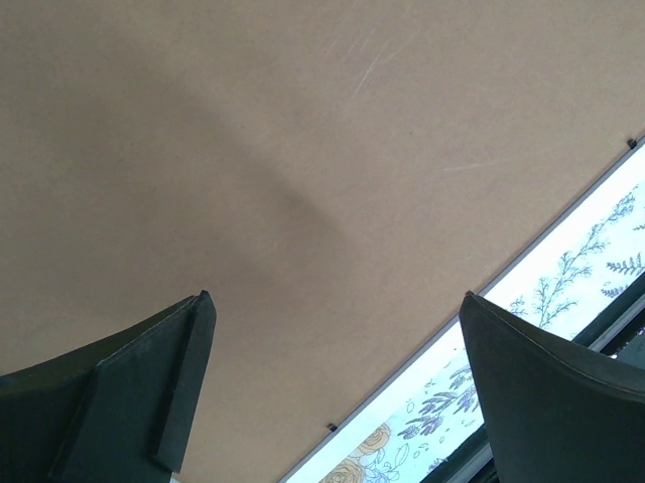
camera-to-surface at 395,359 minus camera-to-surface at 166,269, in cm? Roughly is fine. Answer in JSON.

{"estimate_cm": 3}

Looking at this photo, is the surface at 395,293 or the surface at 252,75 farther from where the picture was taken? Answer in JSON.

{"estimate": "surface at 395,293"}

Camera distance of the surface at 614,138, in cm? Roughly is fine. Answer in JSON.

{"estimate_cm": 24}

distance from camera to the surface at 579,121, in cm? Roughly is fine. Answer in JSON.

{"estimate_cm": 23}

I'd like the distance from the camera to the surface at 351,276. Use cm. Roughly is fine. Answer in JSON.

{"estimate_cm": 24}

